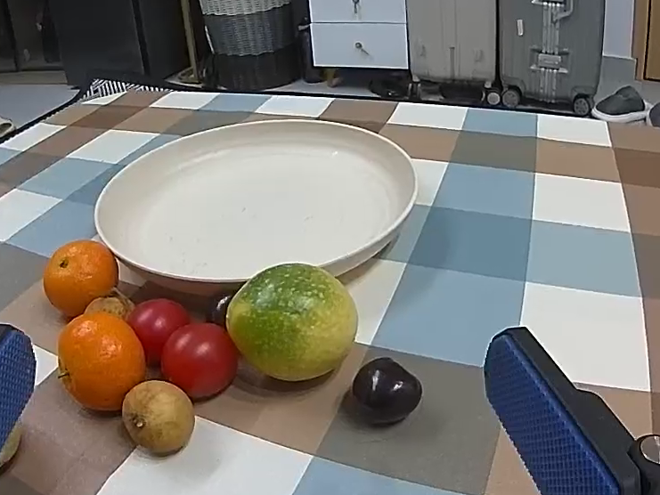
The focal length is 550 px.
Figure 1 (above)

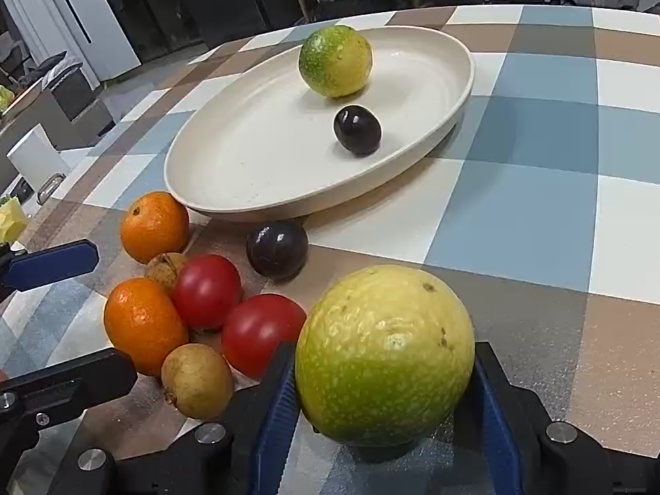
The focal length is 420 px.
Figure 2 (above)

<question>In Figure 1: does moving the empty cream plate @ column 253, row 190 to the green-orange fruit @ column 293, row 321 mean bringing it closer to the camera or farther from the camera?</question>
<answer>closer</answer>
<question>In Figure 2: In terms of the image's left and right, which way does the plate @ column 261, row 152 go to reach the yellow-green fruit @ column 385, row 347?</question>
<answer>right</answer>
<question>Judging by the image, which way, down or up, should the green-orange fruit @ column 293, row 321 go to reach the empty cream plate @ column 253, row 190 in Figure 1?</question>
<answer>up</answer>
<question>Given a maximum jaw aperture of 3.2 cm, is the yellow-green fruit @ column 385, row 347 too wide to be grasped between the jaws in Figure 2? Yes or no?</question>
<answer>yes</answer>
